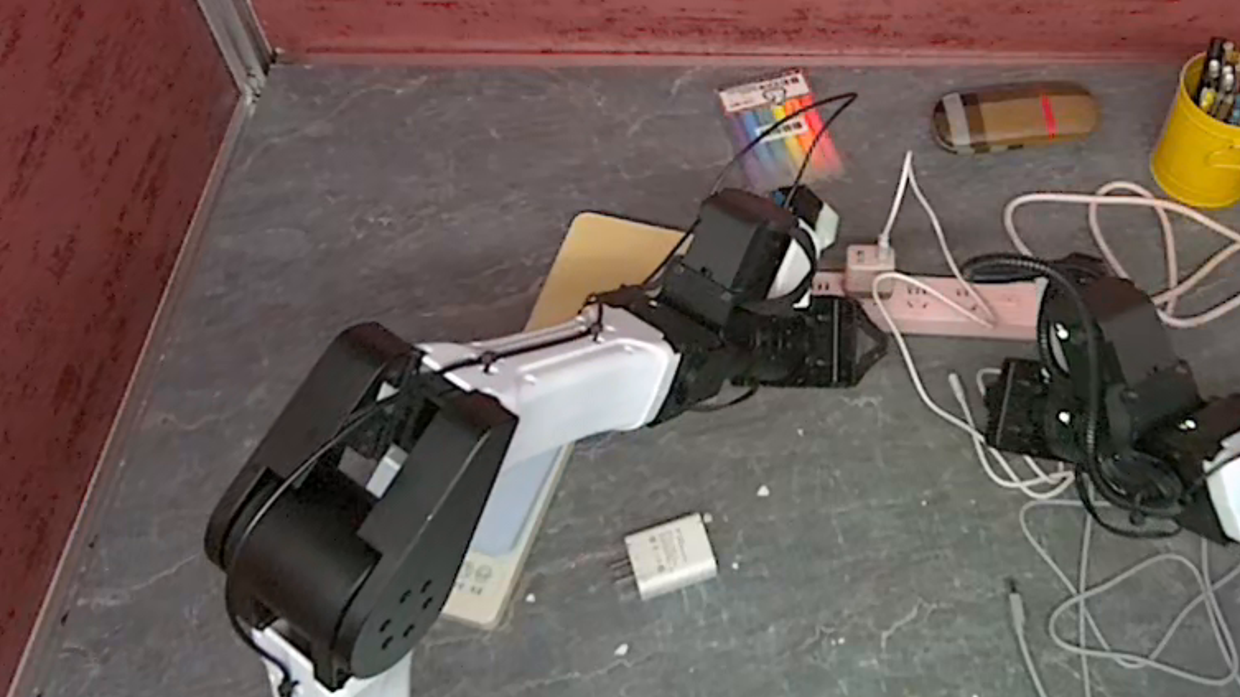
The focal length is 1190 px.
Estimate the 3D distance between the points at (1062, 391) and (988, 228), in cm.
31.1
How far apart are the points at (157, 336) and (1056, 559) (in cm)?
80.5
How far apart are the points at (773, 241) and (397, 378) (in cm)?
28.9
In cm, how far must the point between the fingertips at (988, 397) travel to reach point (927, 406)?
6.7
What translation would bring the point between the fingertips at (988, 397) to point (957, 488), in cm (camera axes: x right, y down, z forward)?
-2.3, 7.4, 1.1
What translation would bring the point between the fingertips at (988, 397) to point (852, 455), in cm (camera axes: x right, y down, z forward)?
-10.6, 5.1, 2.6
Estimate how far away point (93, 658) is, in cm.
85.7
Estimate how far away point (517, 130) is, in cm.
118.2
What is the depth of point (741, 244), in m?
0.754
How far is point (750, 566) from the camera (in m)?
0.899
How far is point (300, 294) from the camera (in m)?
1.055
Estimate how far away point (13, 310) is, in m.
0.882
